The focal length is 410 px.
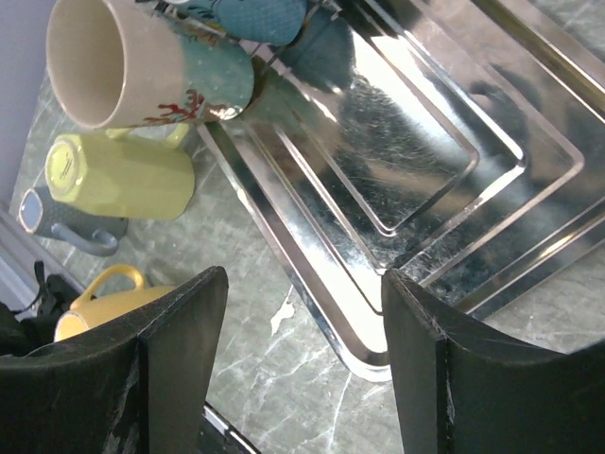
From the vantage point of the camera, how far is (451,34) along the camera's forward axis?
0.952 feet

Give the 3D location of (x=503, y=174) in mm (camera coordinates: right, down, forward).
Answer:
(135, -35, 269)

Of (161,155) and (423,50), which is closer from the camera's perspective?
(423,50)

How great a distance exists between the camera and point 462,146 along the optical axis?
28.4cm

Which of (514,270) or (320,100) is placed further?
(320,100)

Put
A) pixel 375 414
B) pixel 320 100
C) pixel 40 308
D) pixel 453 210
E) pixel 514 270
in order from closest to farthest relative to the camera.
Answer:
1. pixel 514 270
2. pixel 453 210
3. pixel 375 414
4. pixel 320 100
5. pixel 40 308

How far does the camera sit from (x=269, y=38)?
1.131 feet

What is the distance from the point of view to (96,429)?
0.066 m

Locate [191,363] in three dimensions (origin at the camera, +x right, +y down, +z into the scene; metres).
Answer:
(-0.030, 0.037, 0.111)

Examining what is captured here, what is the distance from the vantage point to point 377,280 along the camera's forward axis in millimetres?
315

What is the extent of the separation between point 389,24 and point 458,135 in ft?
0.352

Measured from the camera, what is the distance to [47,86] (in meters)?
0.588

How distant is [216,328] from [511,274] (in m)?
0.207

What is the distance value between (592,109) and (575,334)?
0.139 meters

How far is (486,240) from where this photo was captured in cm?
27.4

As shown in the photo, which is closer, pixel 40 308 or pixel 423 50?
pixel 423 50

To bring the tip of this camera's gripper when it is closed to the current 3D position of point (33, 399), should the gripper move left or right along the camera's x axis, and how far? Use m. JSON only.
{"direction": "left", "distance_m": 0.034}

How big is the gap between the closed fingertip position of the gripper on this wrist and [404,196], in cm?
17.9

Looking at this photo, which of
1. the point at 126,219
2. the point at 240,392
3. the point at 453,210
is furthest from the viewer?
the point at 126,219

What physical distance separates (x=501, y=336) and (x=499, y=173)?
0.712 ft

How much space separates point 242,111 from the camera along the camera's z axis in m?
0.389

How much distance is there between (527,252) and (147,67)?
276 mm

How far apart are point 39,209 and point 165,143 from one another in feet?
0.466

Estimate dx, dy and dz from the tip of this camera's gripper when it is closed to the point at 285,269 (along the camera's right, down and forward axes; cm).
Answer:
(-1.4, 1.8, 20.7)

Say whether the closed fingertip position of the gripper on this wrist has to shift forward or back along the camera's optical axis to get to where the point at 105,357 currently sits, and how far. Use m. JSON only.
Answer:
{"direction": "back", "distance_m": 0.079}

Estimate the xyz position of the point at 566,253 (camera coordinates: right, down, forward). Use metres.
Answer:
(0.161, 0.016, 0.241)

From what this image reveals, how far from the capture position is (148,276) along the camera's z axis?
460 mm
